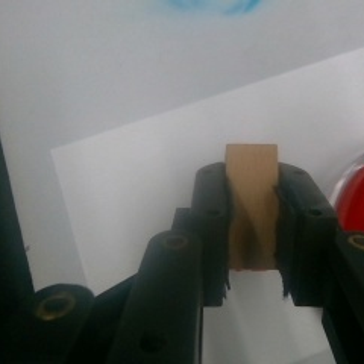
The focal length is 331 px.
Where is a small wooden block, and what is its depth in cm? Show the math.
Pixel: (250, 199)
Opposite edges: (251, 144), (251, 269)
Apparent size = 269 - 144 = 125 px
Real size ≈ 3.5 cm
Depth = focal length × real size / apparent size = 331 × 3.5 / 125 = 9.3 cm
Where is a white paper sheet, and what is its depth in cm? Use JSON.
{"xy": [129, 182], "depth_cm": 12.5}
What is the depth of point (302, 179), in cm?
9.0
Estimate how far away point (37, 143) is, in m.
0.128
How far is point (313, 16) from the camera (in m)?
0.147
